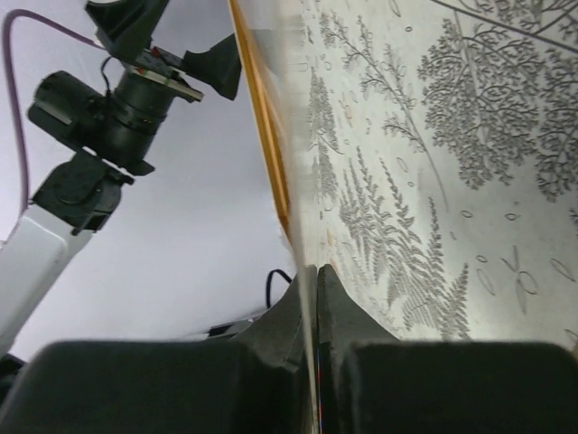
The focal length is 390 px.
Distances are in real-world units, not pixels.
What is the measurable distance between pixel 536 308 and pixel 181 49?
565mm

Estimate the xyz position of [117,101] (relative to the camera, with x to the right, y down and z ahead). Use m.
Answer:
(-0.181, -0.122, 0.430)

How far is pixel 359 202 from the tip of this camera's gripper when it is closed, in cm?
9.5

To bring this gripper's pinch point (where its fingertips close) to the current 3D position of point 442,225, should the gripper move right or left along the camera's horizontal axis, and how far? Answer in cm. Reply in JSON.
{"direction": "right", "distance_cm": 4.7}

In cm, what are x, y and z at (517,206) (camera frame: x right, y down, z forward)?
(6.2, -0.3, 10.0)

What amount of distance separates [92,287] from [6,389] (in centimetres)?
29.3

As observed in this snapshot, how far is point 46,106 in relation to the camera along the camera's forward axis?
17.32 inches

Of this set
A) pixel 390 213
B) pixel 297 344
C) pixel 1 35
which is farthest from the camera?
pixel 1 35

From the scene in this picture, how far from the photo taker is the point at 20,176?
59.4 cm

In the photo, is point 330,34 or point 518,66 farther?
point 330,34

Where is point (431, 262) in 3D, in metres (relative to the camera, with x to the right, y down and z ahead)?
(0.060, 0.019, 0.161)

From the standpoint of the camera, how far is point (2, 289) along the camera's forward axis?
1.413ft

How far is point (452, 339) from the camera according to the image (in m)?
0.162

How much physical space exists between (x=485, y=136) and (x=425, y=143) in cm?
3.3

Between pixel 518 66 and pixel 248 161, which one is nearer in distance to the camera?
pixel 518 66

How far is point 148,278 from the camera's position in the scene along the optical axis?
0.743m

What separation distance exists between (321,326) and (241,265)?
71.2 centimetres

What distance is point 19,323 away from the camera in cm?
44.7

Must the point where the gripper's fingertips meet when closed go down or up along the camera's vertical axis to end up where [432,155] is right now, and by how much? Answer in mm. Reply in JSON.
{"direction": "up", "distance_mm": 42}

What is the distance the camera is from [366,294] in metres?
0.280

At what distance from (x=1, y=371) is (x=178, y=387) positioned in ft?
1.802

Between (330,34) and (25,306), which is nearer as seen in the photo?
(330,34)

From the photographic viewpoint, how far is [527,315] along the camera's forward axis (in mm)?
108

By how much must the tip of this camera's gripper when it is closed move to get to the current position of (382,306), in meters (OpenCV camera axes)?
(0.050, 0.038, 0.102)

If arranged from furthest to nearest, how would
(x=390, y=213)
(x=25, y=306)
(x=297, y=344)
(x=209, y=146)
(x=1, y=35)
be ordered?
(x=209, y=146), (x=1, y=35), (x=25, y=306), (x=390, y=213), (x=297, y=344)

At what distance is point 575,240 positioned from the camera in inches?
3.31

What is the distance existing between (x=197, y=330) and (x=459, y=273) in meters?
0.784
